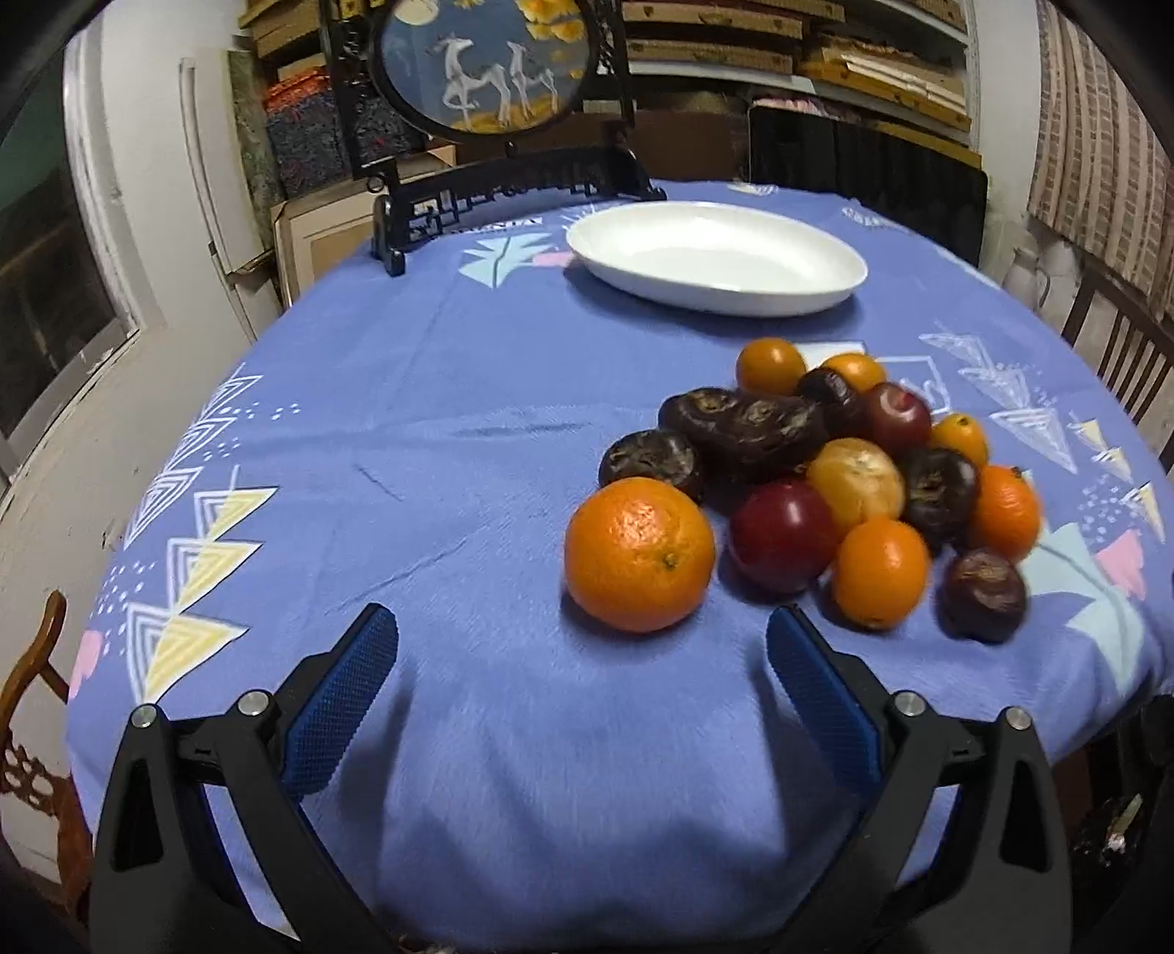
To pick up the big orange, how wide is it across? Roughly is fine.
0.04 m.
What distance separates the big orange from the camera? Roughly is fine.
0.12 m.
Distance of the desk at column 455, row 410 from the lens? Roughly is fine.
0.23 m.
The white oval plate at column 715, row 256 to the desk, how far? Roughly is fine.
0.29 m.
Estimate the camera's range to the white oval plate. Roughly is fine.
0.37 m.
